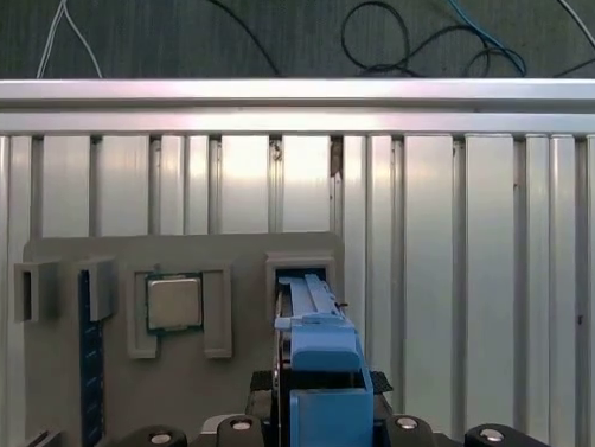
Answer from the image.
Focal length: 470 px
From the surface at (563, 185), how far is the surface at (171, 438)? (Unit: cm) roughly 29.7 cm
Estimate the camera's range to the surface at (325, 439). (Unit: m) 0.118 m or so.
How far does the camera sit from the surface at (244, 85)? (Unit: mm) Close to 307 mm.
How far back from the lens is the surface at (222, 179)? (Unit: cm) Close to 30.8 cm.
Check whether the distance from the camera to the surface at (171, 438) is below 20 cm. yep
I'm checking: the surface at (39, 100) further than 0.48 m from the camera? nope
